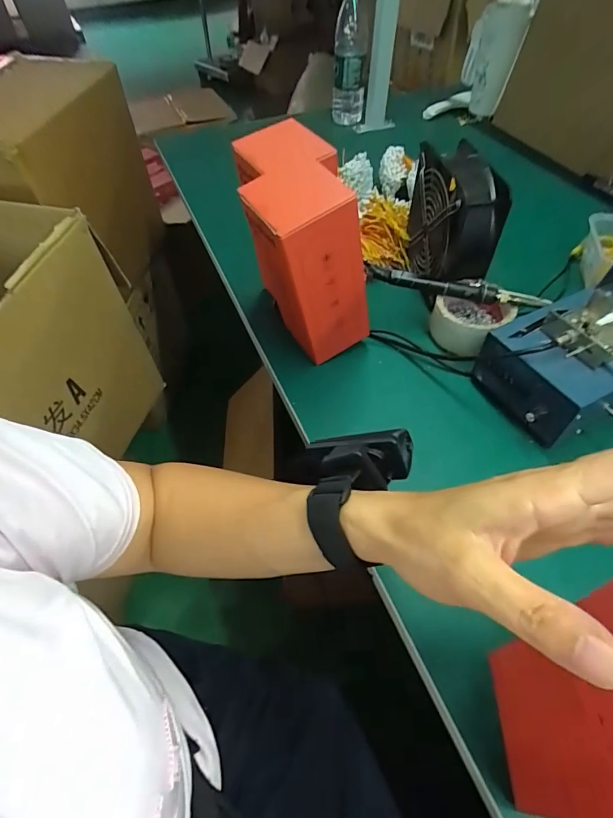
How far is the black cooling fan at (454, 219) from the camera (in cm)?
52.7
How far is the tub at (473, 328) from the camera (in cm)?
50.6
